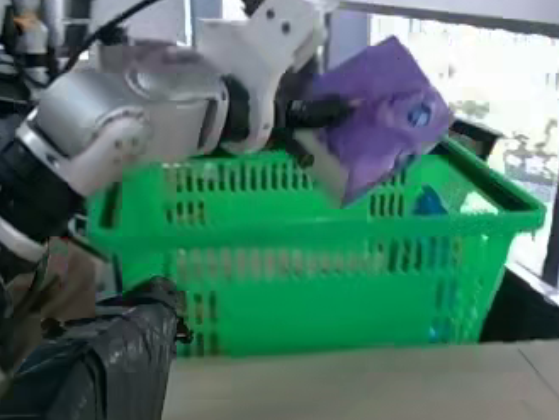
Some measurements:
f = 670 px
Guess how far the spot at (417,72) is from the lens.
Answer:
About 48.4 centimeters from the camera.
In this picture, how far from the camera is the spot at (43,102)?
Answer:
Around 39.7 centimeters.
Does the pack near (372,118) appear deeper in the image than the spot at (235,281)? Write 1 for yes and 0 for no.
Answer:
0
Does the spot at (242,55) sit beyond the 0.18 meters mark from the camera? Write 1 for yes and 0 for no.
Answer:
1
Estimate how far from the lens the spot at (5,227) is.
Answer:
40.5 centimeters from the camera.
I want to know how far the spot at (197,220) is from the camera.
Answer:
Approximately 80.7 centimeters.
